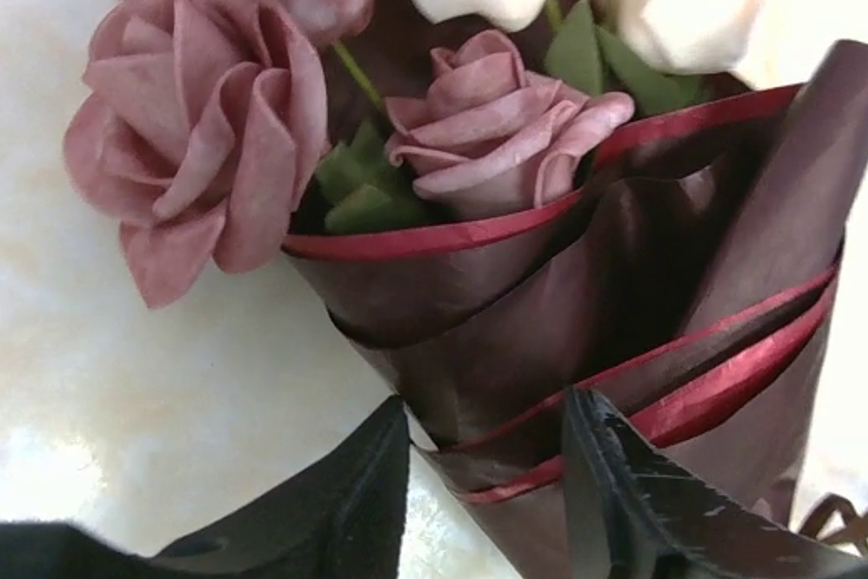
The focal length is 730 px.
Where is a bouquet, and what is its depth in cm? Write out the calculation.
Pixel: (420, 101)
Endpoints: (74, 118), (832, 304)
Size in pixels = √((832 − 74)² + (304 − 118)²) = 780 px
True size ≈ 14.5 cm
Depth = focal length × true size / size in pixels = 730 × 14.5 / 780 = 13.6 cm
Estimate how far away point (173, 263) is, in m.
0.120
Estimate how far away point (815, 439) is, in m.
0.233
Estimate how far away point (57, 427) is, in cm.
14.1
